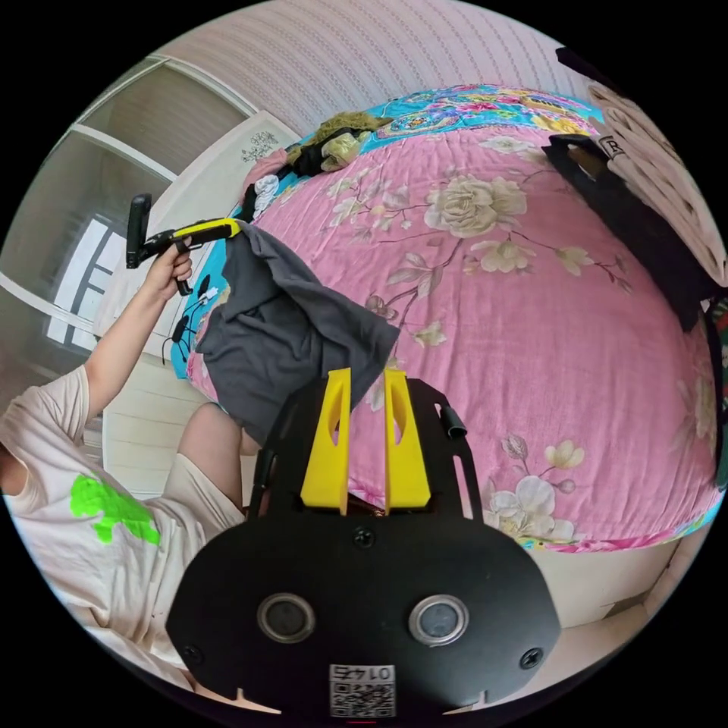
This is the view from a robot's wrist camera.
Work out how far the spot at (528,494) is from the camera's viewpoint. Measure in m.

Somewhere near 0.127 m.

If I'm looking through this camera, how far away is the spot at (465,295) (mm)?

Around 197 mm.

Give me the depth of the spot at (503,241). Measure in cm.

18.4 cm.

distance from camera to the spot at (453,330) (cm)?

It's roughly 19.5 cm from the lens.

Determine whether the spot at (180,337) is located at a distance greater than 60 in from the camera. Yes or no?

no

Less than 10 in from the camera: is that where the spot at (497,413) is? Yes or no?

yes

